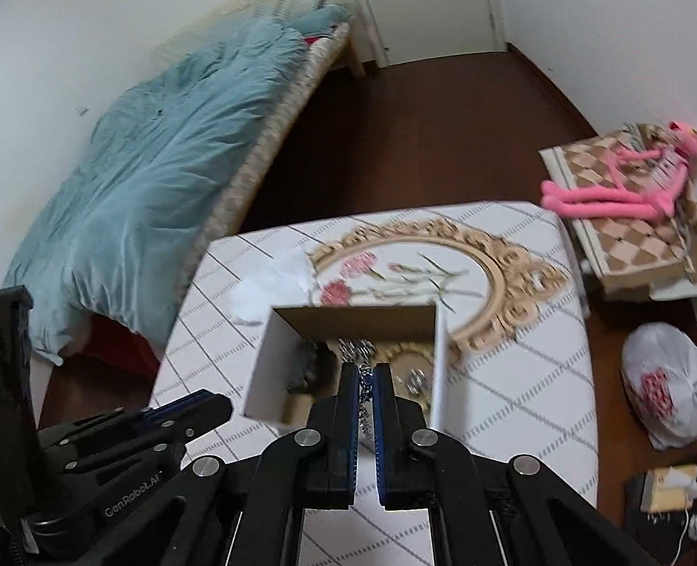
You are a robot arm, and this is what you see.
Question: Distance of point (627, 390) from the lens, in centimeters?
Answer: Somewhere near 49 cm.

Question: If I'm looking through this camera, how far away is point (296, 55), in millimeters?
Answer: Estimated at 1002 mm.

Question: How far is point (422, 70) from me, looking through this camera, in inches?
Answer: Maybe 69 in.

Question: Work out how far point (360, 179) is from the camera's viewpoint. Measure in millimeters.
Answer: I'd say 1240 mm.

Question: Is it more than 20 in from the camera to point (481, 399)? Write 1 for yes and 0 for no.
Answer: 0

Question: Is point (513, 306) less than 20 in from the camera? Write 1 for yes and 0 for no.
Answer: 1

